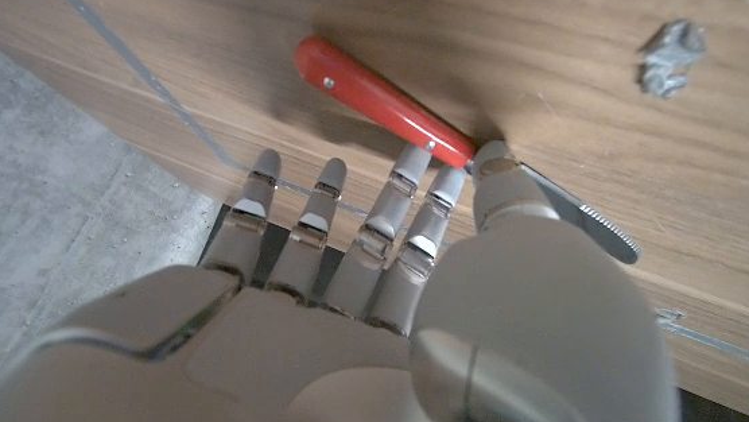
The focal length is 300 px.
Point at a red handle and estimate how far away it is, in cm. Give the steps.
Pixel: (329, 69)
Edge pixels: (298, 48), (467, 161)
Size in pixels = sqrt((467 - 298)**2 + (161 - 48)**2) = 203 px
Physical size ~ 8.4 cm
Distance = focal length * physical size / size in pixels = 300 * 8.4 / 203 = 12.4 cm
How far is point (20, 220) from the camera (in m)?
0.358
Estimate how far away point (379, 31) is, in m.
0.110
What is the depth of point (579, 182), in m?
0.140
